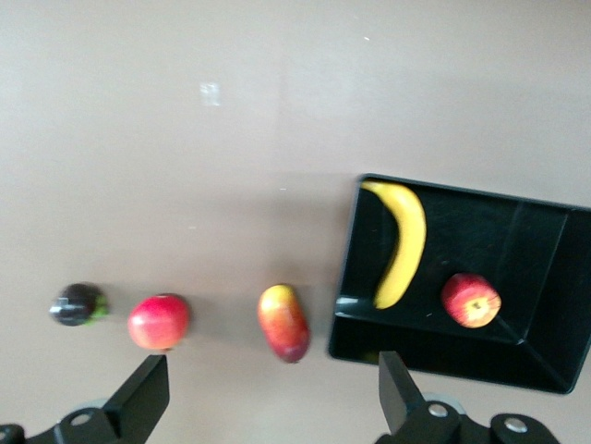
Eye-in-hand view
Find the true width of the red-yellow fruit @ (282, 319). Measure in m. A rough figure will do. 0.06 m
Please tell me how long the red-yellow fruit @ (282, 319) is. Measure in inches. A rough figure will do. 5 in
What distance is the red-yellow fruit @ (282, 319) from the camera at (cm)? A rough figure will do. 51 cm
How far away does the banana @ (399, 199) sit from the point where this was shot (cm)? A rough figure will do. 47 cm
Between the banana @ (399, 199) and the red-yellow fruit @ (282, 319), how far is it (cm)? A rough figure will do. 23 cm
